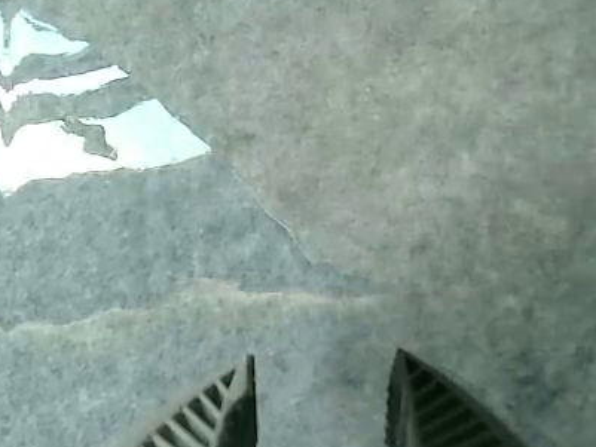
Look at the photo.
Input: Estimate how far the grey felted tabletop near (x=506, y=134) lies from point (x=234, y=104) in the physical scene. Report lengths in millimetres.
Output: Roughly 64 millimetres
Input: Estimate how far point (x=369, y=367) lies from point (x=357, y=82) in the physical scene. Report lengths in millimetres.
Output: Roughly 65 millimetres
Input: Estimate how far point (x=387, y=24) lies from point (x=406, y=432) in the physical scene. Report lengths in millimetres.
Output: Roughly 95 millimetres
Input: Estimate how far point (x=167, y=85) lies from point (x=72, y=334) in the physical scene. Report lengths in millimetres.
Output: Roughly 66 millimetres
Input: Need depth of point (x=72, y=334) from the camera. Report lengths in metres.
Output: Roughly 0.163 metres
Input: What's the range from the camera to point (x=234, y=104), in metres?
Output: Roughly 0.164 metres
